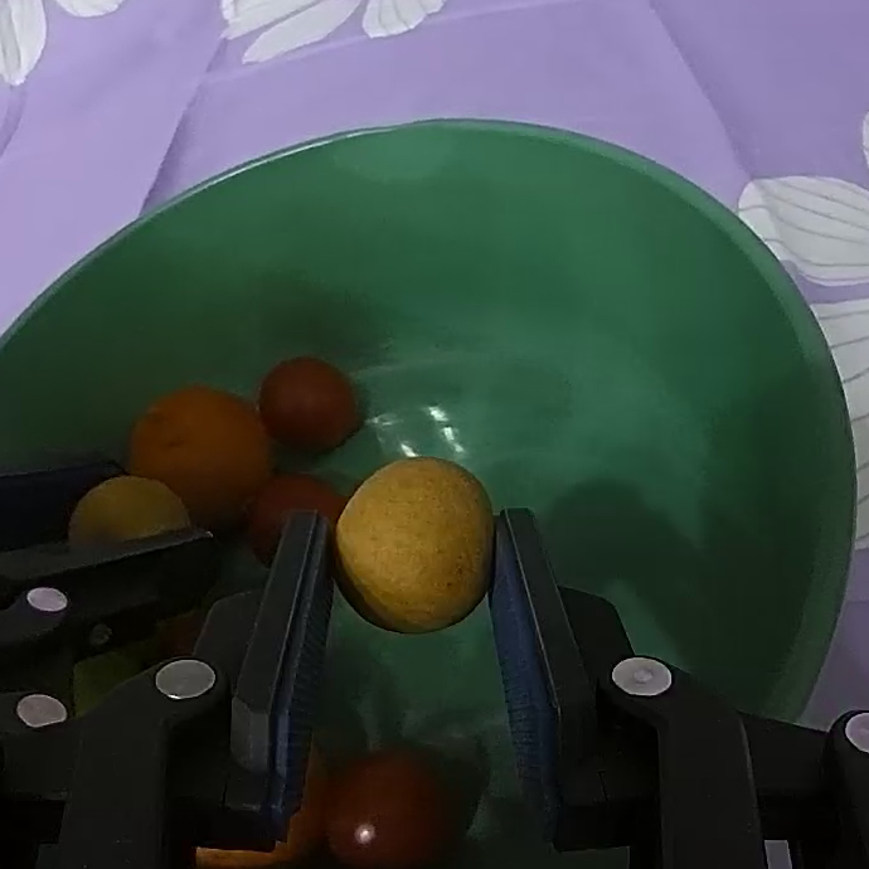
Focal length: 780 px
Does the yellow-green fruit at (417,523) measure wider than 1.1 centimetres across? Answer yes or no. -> Yes
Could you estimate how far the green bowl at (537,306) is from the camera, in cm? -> Looks like 21.0 centimetres.
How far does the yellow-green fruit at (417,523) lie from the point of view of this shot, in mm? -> The camera is 109 millimetres from the yellow-green fruit at (417,523).
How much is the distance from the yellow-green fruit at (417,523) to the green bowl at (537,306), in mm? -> Roughly 112 millimetres in a straight line.
